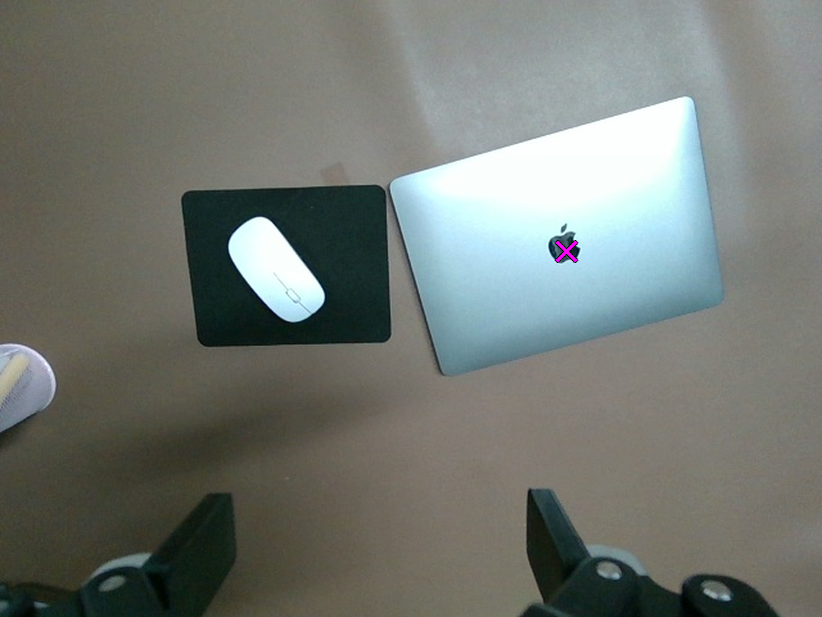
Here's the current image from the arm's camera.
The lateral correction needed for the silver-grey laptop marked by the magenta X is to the right.
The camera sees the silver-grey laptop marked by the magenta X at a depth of 504 millimetres.
